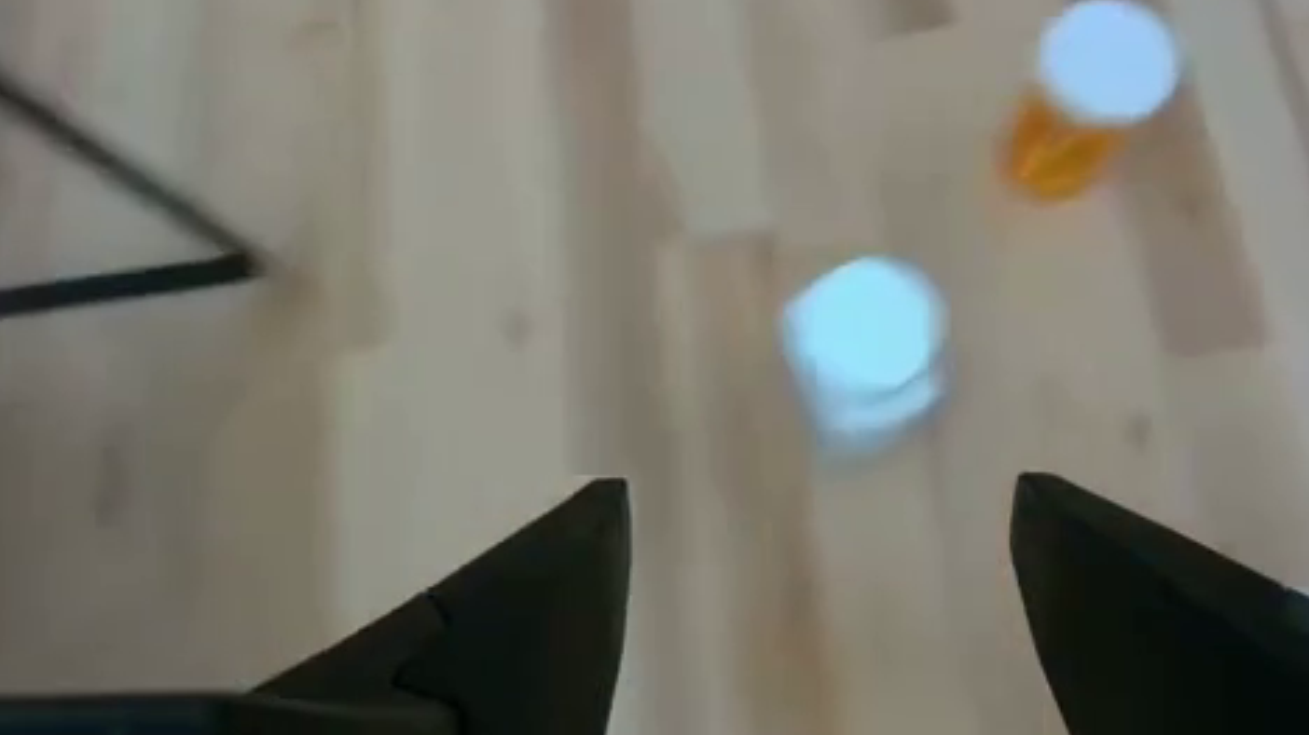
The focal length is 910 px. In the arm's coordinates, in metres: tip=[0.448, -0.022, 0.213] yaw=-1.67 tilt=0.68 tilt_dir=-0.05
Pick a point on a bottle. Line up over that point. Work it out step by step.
Bottle: at (865, 350)
Going straight down, the gripper lands at: (793, 622)
Offset right in the picture: about 0.021 m
Offset up in the picture: about 0.068 m
Picture right, in the arm's axes = (cos(yaw), sin(yaw)) = (cos(-1.67), sin(-1.67)) = (-0.099, -0.995)
Picture up, in the arm's axes = (-sin(yaw), cos(yaw)) = (0.995, -0.099)
Move = offset right * picture right + offset up * picture up = 0.021 * (-0.099, -0.995) + 0.068 * (0.995, -0.099) = (0.066, -0.028) m
New position = tip + move = (0.448, -0.022) + (0.066, -0.028) = (0.514, -0.050) m
Distance to move = sqrt(0.066^2 + (-0.028)^2) = 0.072 m
Already lined up (within 0.02 m)? 0.072 >= 0.02, so no
